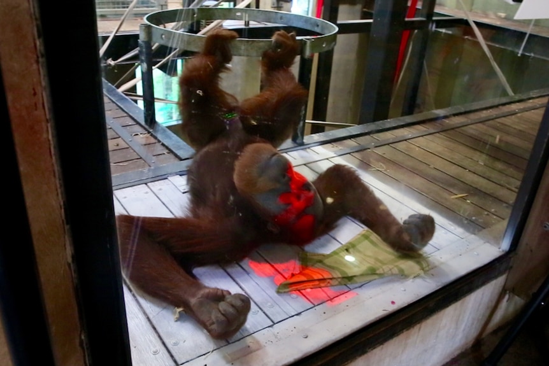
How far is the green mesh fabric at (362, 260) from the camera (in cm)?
107.8
